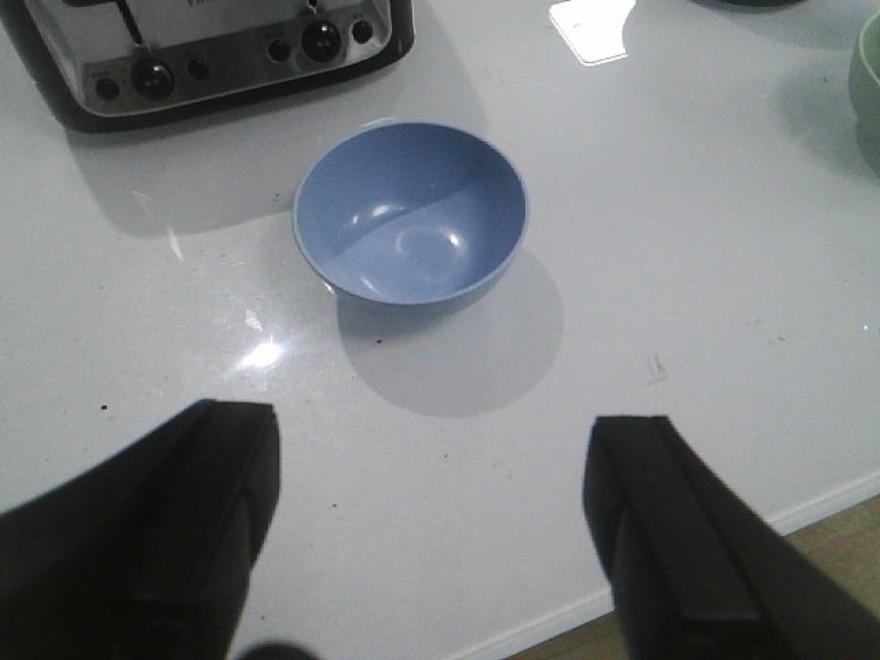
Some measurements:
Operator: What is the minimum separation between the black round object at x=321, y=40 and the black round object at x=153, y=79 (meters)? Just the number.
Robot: 0.088
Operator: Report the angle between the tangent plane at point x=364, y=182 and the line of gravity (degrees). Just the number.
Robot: 26
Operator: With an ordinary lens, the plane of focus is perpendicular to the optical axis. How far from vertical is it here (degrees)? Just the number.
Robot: 60
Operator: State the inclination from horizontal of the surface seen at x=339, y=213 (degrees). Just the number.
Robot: 65
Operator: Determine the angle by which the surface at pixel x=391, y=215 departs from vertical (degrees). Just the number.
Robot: 63
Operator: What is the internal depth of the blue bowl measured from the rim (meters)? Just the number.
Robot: 0.054
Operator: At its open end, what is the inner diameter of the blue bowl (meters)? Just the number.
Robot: 0.125
